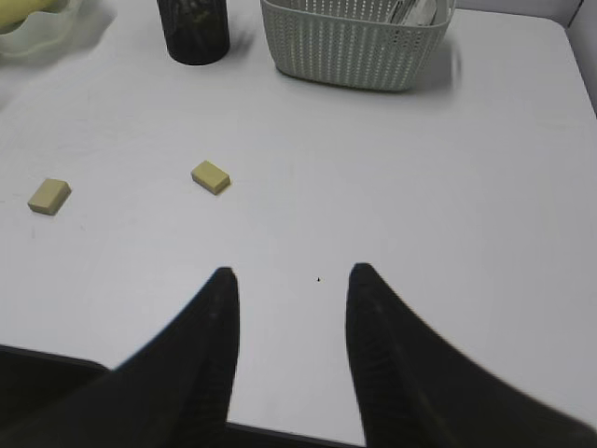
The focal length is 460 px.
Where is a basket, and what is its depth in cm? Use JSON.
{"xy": [342, 42], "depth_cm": 45.6}
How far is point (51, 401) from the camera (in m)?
0.307
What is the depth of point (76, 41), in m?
0.555
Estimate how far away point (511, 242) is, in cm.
38.9
